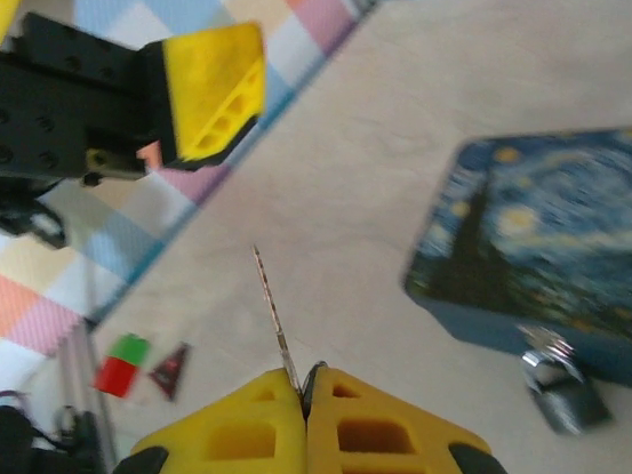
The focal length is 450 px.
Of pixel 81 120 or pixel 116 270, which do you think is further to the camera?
pixel 116 270

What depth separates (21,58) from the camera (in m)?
0.173

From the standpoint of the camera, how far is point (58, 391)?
2.073 feet

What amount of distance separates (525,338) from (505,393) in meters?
0.056

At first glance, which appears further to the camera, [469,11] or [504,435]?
[469,11]

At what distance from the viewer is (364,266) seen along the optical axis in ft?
1.391

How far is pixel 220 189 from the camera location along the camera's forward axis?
27.26 inches

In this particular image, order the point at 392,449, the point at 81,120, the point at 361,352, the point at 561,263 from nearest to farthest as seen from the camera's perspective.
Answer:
the point at 392,449 → the point at 81,120 → the point at 561,263 → the point at 361,352

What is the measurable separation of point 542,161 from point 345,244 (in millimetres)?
213

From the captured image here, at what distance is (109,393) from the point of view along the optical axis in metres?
0.553

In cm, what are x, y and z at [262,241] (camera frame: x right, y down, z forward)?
(-6.6, 0.5, 54.5)

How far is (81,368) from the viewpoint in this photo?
630mm

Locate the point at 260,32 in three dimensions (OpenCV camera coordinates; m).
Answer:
(-0.022, -0.081, 0.174)

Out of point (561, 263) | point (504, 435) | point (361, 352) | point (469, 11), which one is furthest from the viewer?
point (469, 11)

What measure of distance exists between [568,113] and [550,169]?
149 mm

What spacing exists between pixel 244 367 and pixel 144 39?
496 millimetres

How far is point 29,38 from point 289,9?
64.5 cm

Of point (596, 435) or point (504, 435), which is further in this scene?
point (504, 435)

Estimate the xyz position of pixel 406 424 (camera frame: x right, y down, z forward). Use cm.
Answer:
(1.4, 2.9, 7.0)

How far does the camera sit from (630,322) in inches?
8.09

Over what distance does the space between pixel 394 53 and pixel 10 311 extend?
68.6 cm

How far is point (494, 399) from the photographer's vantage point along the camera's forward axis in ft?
0.961

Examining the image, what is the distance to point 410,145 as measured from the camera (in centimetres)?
48.2
